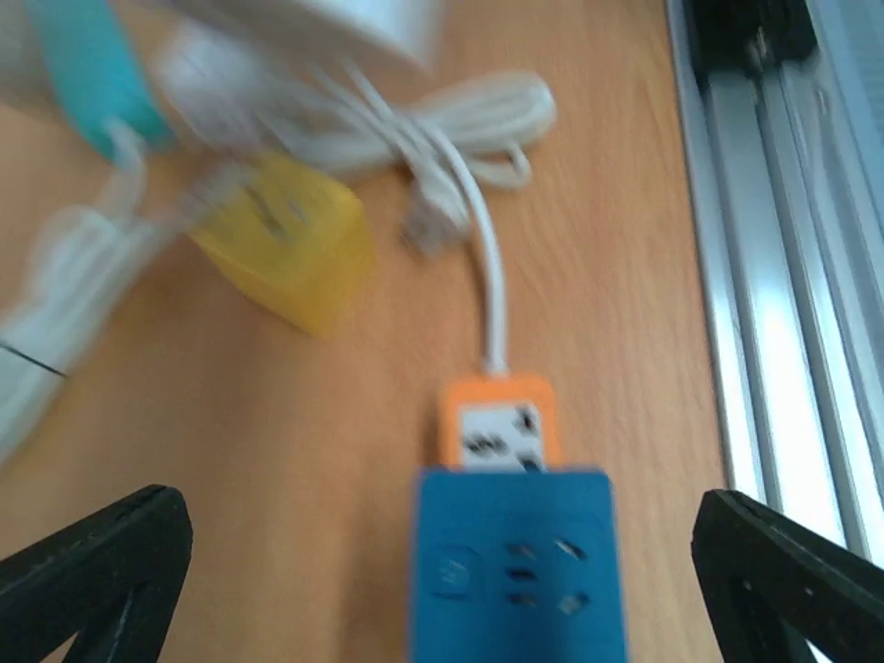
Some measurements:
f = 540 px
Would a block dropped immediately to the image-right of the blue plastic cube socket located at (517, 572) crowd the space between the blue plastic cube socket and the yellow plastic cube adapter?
no
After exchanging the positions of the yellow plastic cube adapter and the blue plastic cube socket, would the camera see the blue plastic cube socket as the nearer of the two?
no
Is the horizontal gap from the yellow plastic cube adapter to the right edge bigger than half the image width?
yes
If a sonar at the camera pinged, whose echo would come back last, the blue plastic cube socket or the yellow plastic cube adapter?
the yellow plastic cube adapter
